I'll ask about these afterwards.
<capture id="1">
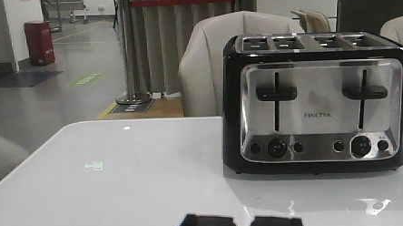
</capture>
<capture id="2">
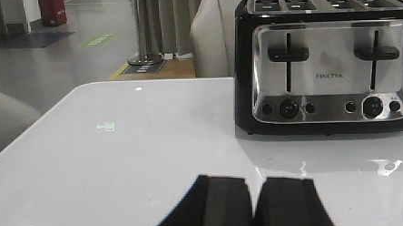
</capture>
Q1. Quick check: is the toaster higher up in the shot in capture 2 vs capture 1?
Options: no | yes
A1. yes

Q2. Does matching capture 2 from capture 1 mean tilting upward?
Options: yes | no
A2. no

